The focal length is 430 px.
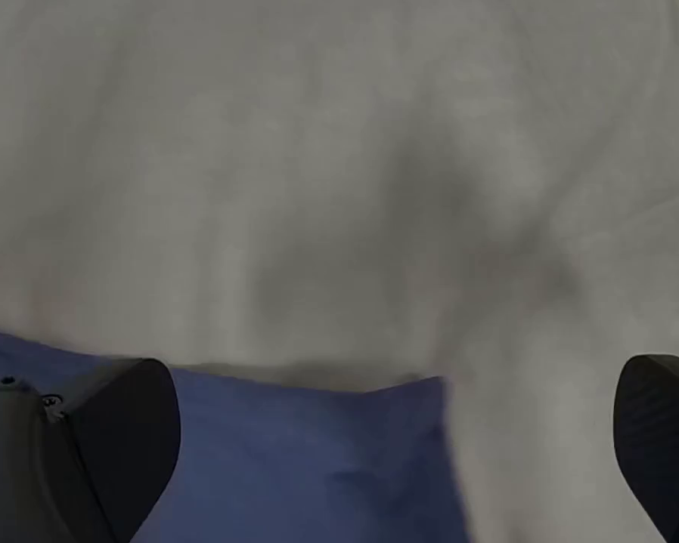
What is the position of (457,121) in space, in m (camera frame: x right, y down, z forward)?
(0.068, -0.085, 0.229)

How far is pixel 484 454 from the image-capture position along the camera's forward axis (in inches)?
6.87

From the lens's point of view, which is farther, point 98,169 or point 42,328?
point 98,169

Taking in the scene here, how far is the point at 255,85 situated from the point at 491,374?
0.220 m

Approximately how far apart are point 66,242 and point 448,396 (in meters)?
0.227

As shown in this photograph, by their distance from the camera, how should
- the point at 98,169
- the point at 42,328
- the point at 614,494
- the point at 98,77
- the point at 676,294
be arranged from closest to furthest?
the point at 614,494 → the point at 676,294 → the point at 42,328 → the point at 98,169 → the point at 98,77

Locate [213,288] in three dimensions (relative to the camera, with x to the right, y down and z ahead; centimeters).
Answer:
(-6.3, 1.0, 21.3)

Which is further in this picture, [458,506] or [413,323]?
[413,323]

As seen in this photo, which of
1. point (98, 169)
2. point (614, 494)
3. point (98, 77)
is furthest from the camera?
point (98, 77)

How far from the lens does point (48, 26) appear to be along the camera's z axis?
33.5 centimetres

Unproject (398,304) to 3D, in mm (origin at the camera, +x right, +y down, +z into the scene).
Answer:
(27, 16, 200)

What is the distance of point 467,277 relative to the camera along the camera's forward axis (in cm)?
20.0

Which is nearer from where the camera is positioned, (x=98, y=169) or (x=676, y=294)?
(x=676, y=294)

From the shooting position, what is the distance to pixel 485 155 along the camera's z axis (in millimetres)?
219

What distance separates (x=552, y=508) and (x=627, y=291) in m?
0.111

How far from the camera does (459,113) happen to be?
0.755ft

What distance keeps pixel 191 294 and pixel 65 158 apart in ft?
0.487

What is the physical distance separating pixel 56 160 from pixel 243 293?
0.178m

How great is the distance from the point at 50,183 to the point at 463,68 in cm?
28.9

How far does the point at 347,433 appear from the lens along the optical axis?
7.19 inches

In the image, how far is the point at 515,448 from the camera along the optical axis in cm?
17.3

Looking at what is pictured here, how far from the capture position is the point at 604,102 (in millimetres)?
218

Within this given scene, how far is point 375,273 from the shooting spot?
8.12 inches
